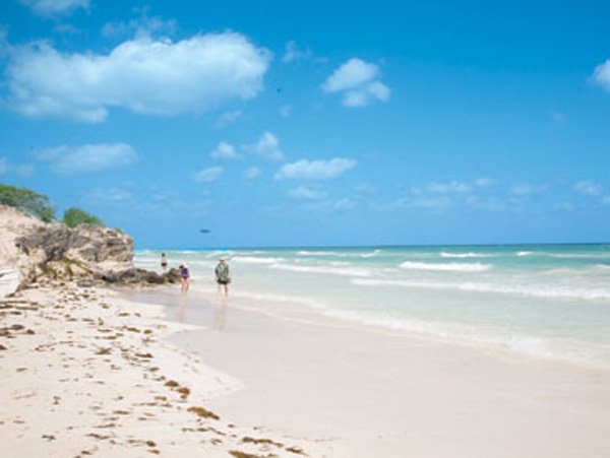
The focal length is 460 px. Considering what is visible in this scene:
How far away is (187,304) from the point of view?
17.6 m

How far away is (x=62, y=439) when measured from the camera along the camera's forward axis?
3826 mm

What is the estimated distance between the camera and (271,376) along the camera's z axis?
748cm

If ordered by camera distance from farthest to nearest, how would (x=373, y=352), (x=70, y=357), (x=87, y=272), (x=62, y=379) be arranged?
1. (x=87, y=272)
2. (x=373, y=352)
3. (x=70, y=357)
4. (x=62, y=379)

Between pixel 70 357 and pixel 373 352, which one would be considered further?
pixel 373 352

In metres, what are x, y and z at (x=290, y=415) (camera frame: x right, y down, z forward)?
(-0.18, 2.28, 5.61)

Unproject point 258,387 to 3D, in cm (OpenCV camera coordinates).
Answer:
(-68, 234, 679)

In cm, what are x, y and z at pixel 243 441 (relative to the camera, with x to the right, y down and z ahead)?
(-60, 208, 450)

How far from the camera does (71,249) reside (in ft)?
74.5

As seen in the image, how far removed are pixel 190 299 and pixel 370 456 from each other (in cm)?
1599

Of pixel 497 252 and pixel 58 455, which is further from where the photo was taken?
pixel 497 252

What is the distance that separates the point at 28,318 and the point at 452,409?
9.07 metres

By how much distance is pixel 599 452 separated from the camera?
483cm

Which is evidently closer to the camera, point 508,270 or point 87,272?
point 87,272

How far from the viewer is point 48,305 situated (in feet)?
42.4

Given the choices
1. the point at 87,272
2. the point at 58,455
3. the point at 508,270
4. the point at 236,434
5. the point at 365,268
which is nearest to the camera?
the point at 58,455

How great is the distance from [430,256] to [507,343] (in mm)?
52959

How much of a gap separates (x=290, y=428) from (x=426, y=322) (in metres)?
8.59

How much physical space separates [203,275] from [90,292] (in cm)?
1640

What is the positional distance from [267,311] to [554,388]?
34.3 ft

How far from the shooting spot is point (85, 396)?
5.24 meters

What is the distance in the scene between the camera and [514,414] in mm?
5871

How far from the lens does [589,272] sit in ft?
94.2
